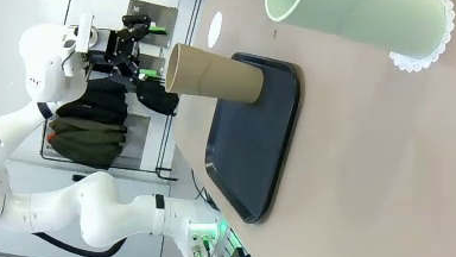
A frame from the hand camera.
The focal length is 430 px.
Can I get the width of the tan cup located at column 197, row 71 in inches? Answer in JSON.
=> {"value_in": 3}
